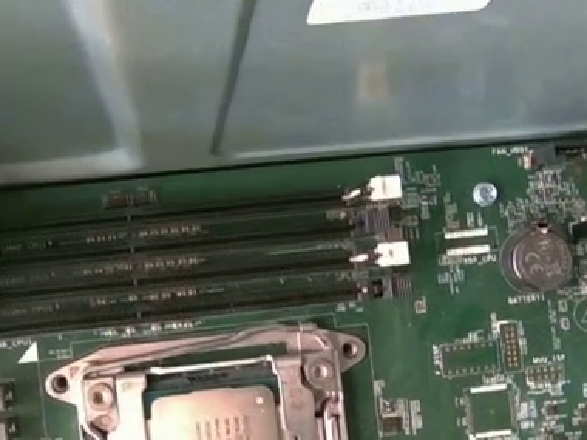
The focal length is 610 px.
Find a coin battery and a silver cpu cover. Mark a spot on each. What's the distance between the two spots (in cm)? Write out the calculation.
Coin battery: pixel (535, 258), depth ~ 20.0 cm
Silver cpu cover: pixel (108, 439), depth ~ 18.9 cm
Offset in the image plane ~ 14.9 cm
Depth offset = 20.0 - 18.9 = 1.1 cm
Distance = sqrt(offset in the image plane**2 + depth offset**2) = sqrt(14.9**2 + 1.1**2) = 14.9 cm
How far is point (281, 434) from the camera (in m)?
0.192
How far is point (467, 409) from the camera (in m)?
0.203
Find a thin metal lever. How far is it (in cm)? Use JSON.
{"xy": [203, 365], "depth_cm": 19.0}
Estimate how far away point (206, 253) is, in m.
0.196
